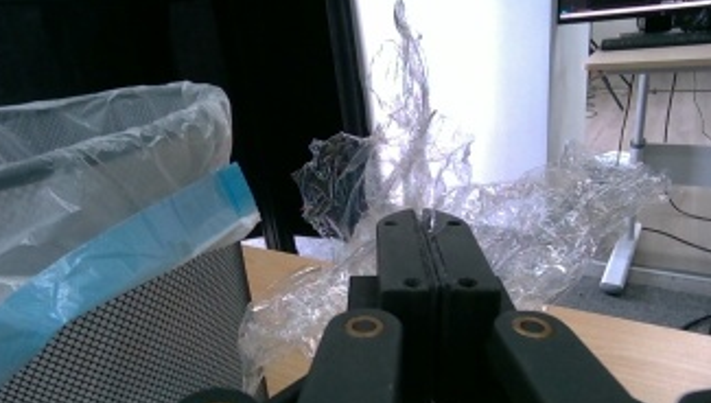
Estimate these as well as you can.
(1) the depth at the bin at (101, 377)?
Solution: It's roughly 23.8 cm from the lens.
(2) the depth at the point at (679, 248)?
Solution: It's roughly 167.4 cm from the lens.
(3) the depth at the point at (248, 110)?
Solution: It's roughly 167.8 cm from the lens.
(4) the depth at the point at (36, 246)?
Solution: It's roughly 17.5 cm from the lens.
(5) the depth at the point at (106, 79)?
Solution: It's roughly 134.1 cm from the lens.
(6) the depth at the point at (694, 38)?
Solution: It's roughly 133.2 cm from the lens.
